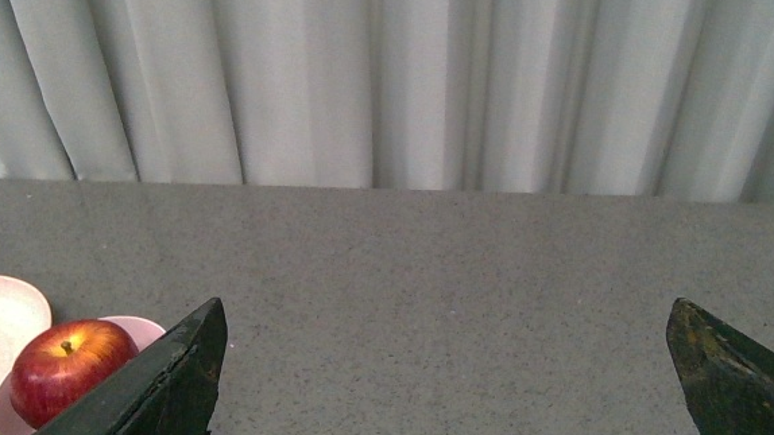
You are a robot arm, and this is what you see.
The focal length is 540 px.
The apple sideways from the fingers: how far, in mm? Return JSON. Count right as positive.
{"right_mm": -219}

Report the distance the apple lies ahead of the fingertips along the gripper's heading. In mm, please. Return JSON.
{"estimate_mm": 172}

